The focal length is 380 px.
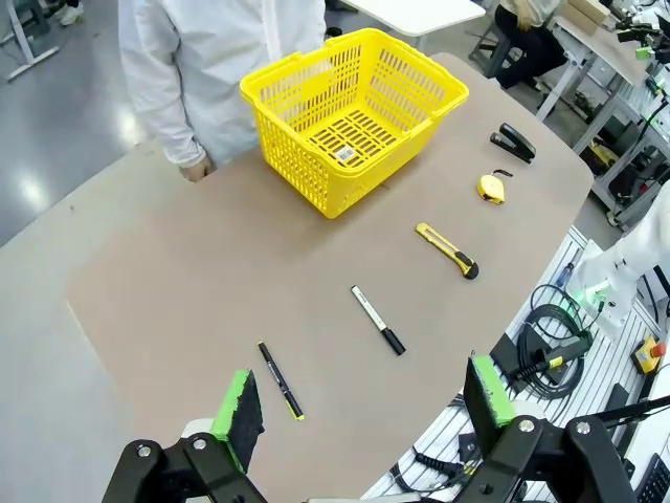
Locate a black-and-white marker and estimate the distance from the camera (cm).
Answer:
(379, 321), 61.4 cm

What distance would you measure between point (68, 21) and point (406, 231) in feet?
11.763

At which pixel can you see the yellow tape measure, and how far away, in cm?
(492,188), 76.4 cm

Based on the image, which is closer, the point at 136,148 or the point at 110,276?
the point at 110,276

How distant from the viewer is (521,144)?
82.3cm

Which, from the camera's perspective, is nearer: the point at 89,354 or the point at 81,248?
the point at 89,354

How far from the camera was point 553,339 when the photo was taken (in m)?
0.822

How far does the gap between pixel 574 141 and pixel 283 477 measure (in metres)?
2.845

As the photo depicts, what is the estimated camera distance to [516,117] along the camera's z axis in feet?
3.064

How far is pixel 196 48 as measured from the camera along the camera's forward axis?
0.587 metres

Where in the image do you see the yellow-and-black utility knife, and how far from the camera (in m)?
(447, 249), 0.695 m

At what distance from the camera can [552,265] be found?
0.923 meters

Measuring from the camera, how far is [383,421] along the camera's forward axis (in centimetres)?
55.7

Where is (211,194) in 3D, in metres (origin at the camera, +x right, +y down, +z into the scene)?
(-0.243, -0.142, 0.667)

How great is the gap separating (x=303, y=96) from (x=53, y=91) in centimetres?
246.3

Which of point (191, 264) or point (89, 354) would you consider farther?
point (89, 354)

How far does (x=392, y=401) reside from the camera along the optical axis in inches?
22.52

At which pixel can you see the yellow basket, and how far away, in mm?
(351, 114), 807 mm

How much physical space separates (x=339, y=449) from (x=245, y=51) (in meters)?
0.720

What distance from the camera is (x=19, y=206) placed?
1.518 metres

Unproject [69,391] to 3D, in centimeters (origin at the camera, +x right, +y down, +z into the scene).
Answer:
(-113.6, 50.2, 123.1)
